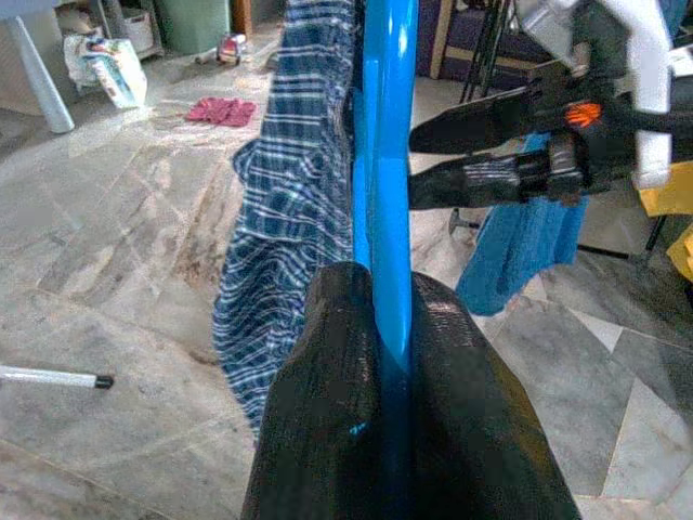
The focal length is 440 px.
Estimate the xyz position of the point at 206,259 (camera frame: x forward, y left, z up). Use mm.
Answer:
(1153, 382, -4)

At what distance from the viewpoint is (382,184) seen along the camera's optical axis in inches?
3.11

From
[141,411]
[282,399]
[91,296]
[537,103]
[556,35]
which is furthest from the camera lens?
[91,296]

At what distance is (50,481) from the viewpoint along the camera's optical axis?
75.0cm

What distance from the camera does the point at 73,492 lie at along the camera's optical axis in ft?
2.428

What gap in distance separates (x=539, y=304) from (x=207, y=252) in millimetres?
882

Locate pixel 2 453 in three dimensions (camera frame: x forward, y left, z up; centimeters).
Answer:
(77.6, 61.8, -34.7)

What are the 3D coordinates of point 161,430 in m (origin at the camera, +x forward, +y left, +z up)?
(0.821, 0.357, -0.325)

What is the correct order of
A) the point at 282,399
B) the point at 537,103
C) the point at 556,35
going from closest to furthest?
the point at 282,399 → the point at 556,35 → the point at 537,103

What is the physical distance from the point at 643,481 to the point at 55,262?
1392 mm

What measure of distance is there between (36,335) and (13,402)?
0.512 ft

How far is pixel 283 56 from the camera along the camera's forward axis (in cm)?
20.8

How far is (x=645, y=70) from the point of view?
0.528 feet

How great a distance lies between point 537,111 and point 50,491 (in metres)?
0.924

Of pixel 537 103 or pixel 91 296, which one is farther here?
pixel 91 296

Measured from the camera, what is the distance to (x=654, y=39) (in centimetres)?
15.4

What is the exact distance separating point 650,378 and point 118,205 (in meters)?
1.469

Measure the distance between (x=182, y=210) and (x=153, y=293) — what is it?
0.335 metres

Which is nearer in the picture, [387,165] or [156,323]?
[387,165]

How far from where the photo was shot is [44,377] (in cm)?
82.0

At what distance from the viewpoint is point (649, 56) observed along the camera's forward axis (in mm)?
158

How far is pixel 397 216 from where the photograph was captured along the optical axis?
0.252ft

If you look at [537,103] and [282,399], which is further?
[537,103]
